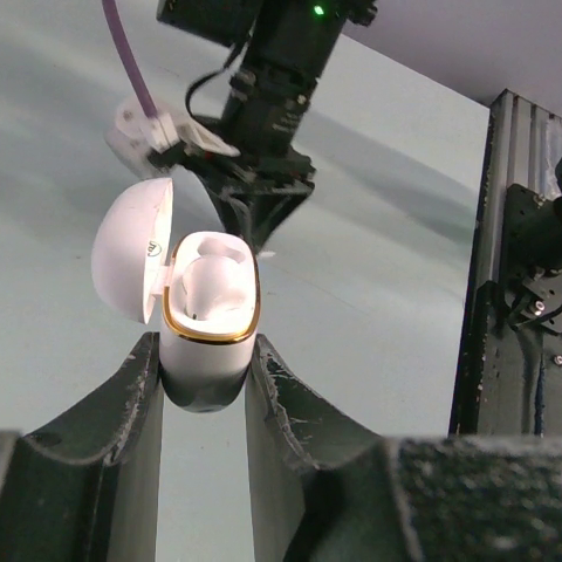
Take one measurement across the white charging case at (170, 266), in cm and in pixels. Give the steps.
Physical span ≈ 5.2 cm
Endpoints: (121, 195), (244, 373)
Apparent span = sqrt((244 - 121)^2 + (373 - 195)^2) = 216 px
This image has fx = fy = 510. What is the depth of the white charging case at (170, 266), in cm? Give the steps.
Distance from the camera = focal length * physical span / apparent span = 510 * 5.2 / 216 = 12.3 cm
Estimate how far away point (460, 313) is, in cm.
49.8
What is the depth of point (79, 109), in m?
0.505
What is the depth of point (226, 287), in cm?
11.4
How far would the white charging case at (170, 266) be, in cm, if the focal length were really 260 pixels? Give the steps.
Distance from the camera = focal length * physical span / apparent span = 260 * 5.2 / 216 = 6.3 cm
